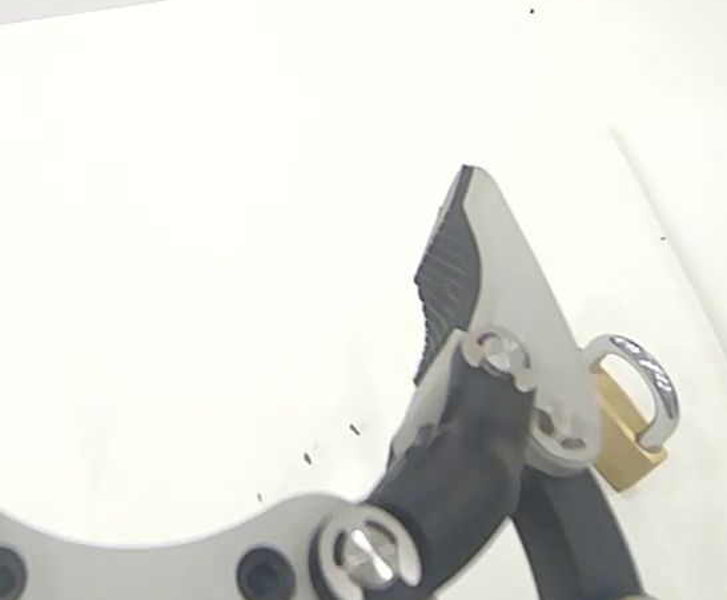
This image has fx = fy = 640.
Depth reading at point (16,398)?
28.6 centimeters

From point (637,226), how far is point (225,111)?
22.8 centimeters

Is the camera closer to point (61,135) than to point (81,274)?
No

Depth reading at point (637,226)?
37.0 centimeters

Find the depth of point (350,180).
37.0 centimeters

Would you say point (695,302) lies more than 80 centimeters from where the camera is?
No

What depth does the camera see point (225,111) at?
39.1 centimeters

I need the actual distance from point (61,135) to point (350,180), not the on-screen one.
18.4 centimeters

